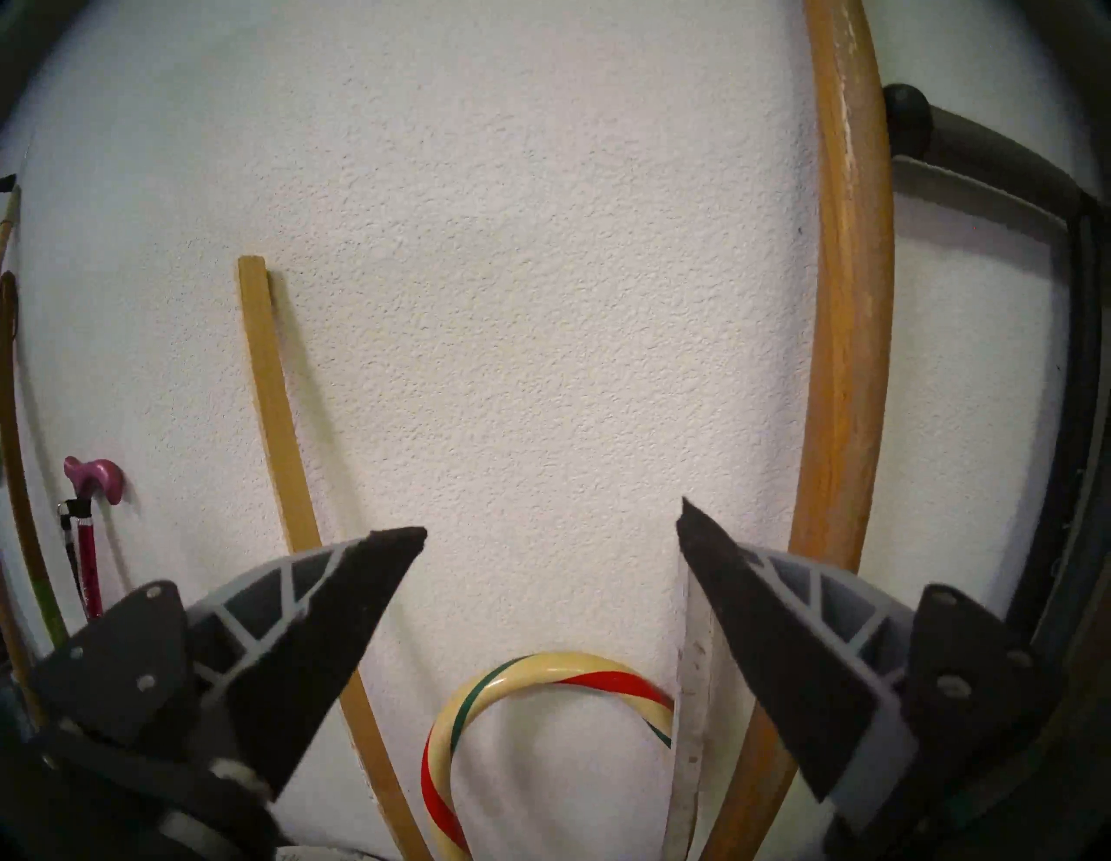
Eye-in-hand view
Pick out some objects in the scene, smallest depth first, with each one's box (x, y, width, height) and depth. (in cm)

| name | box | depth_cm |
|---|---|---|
| wooden stick | [701, 0, 193, 861] | 17.0 |
| wooden stick | [237, 256, 196, 605] | 26.2 |

